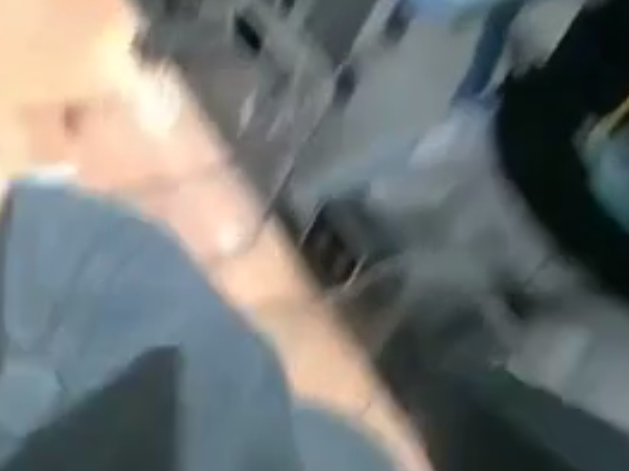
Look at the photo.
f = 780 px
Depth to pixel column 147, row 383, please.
91 mm
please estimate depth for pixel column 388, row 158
848 mm
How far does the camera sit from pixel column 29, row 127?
473 mm
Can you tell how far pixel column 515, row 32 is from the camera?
867 mm
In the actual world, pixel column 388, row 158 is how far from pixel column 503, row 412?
772 mm
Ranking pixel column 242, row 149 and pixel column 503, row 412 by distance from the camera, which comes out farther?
pixel column 242, row 149
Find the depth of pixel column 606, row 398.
729 mm
